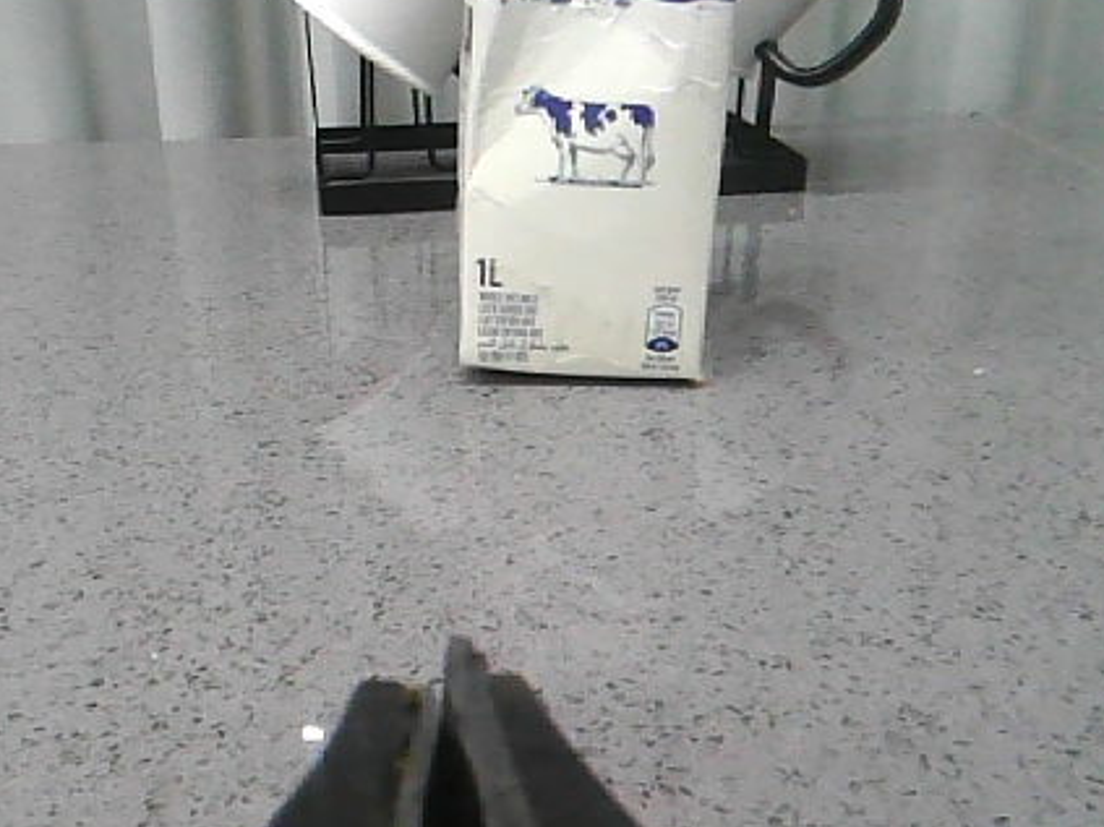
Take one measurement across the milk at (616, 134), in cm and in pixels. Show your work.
True size ≈ 7.2 cm
Edges: (462, 123), (722, 142)
Size in pixels = √((722 − 462)² + (142 − 123)²) = 261 px
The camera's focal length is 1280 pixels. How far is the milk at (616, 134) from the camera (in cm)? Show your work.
Depth = focal length × true size / size in pixels = 1280 × 7.2 / 261 = 35.3 cm
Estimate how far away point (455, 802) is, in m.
0.106
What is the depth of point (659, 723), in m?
0.243
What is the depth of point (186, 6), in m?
0.714
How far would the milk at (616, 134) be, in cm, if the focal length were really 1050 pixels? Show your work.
Depth = focal length × true size / size in pixels = 1050 × 7.2 / 261 = 29.0 cm
